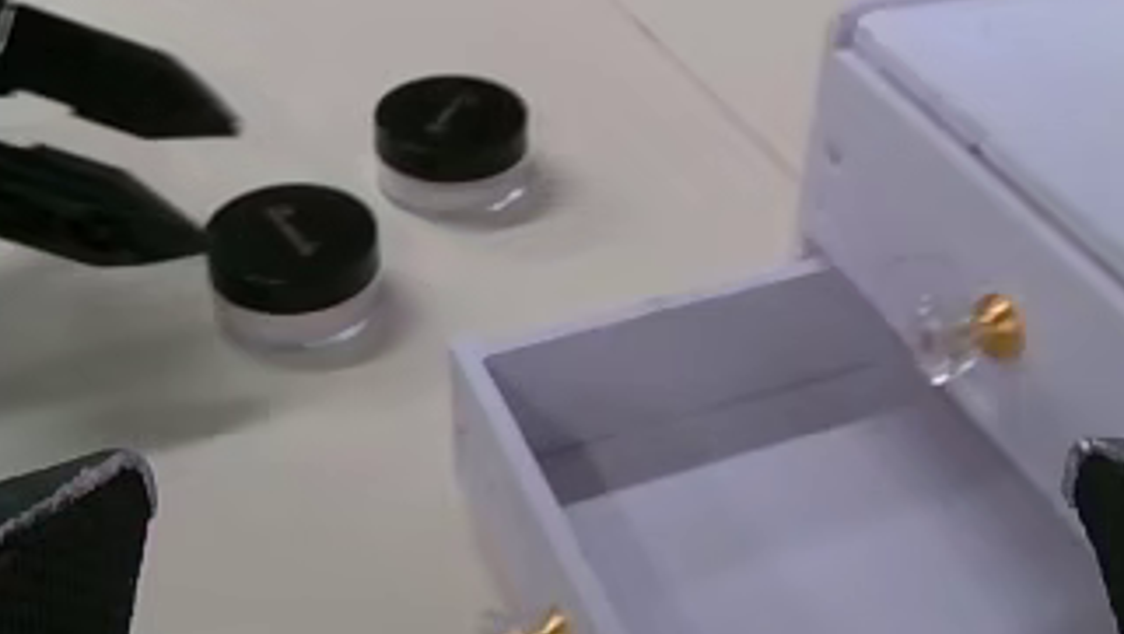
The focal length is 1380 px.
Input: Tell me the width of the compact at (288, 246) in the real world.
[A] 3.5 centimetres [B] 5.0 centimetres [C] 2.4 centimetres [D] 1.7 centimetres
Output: [B]
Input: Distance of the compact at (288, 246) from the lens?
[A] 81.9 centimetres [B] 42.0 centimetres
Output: [B]
